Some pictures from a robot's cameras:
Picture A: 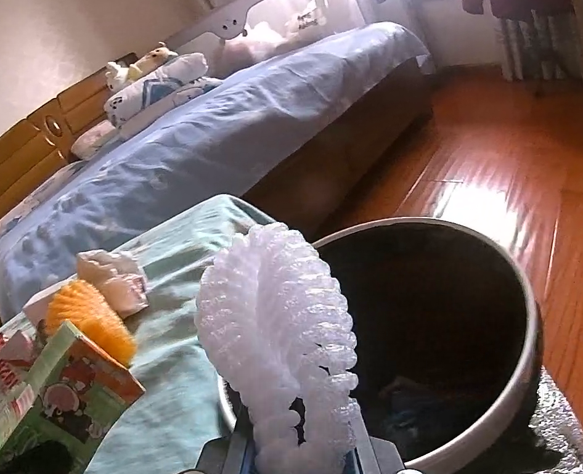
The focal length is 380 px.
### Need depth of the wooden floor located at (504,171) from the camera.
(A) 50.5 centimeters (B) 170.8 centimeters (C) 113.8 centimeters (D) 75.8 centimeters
C

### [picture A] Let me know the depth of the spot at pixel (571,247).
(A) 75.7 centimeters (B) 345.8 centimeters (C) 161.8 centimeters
A

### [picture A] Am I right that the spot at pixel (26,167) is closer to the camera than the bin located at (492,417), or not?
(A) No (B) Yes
A

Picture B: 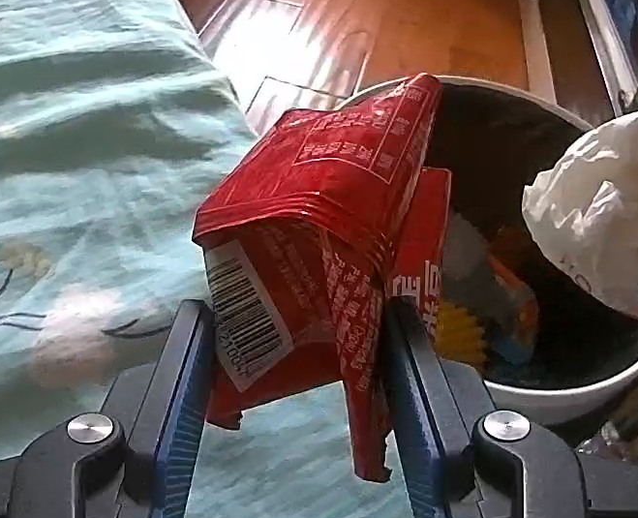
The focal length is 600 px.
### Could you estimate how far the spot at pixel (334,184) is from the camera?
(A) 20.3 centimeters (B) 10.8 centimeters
B

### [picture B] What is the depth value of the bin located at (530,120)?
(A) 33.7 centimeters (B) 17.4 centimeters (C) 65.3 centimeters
A

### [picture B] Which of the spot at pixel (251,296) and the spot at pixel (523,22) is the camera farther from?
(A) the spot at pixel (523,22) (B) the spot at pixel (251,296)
A

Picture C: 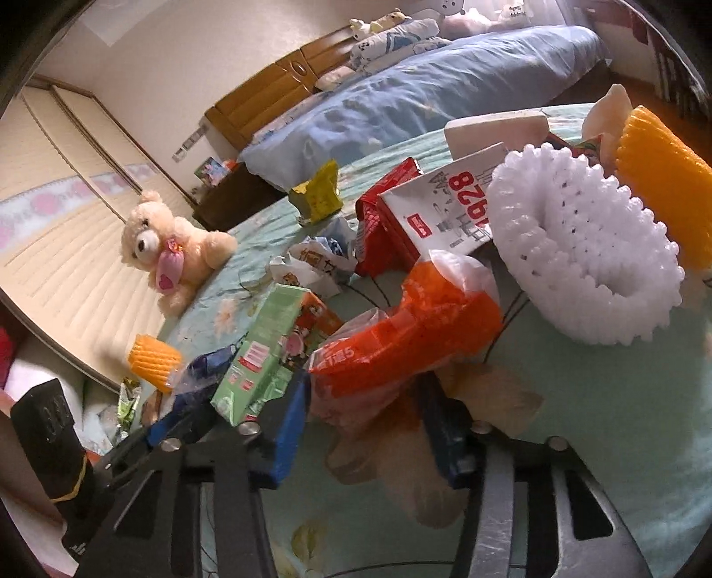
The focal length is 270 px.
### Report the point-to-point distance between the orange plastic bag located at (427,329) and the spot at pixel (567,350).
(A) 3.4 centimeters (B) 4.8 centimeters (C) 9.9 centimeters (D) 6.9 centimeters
D

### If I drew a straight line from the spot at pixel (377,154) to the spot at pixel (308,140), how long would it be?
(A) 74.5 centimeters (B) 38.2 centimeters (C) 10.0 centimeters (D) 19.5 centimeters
D

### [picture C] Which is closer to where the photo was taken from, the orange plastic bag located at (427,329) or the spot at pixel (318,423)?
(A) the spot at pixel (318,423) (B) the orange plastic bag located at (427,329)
B

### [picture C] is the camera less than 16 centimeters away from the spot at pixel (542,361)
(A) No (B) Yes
B

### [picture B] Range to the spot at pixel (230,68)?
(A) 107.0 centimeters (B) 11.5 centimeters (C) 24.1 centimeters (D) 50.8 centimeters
A

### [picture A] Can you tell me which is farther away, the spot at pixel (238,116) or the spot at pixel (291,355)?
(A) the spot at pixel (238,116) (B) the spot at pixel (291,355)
A

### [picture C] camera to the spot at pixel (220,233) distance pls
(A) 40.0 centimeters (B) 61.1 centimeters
A

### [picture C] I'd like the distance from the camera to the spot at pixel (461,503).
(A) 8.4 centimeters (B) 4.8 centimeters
A

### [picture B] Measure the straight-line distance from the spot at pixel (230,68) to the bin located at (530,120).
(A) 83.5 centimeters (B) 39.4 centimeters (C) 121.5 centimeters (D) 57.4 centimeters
A

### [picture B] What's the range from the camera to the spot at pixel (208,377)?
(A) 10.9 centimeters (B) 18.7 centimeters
A

